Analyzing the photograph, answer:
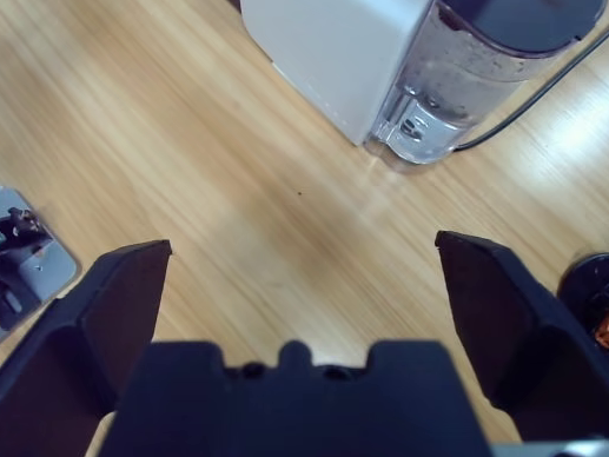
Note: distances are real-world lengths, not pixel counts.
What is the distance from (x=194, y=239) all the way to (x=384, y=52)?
0.704 feet

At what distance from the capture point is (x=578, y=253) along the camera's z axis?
13.61 inches

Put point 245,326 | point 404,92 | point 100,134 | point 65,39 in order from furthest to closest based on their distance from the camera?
point 65,39
point 100,134
point 245,326
point 404,92

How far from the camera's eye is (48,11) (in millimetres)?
374

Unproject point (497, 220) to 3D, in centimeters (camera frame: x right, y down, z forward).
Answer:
(18.8, -0.7, 34.9)

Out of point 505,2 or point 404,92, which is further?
point 404,92

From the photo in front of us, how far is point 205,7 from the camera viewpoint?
0.39 m

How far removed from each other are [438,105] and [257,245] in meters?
0.18

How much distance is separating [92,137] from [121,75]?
7.1 centimetres

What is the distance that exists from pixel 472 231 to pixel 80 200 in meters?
0.37

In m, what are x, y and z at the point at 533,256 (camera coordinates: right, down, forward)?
(0.220, 0.027, 0.342)

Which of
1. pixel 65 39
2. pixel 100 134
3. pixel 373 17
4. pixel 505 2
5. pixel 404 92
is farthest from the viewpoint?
pixel 65 39

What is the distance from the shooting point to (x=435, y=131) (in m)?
0.28

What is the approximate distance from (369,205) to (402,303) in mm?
98

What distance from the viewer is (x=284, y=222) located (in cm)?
33.4

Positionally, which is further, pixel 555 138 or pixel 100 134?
pixel 555 138

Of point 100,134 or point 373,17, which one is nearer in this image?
point 373,17

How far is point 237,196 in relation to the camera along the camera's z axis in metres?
0.34

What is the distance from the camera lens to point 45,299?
0.961 ft

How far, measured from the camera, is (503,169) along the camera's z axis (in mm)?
363

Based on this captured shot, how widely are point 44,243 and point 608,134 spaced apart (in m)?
0.57

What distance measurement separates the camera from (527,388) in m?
0.08

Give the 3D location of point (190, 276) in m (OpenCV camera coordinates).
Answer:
(-0.104, 0.044, 0.314)
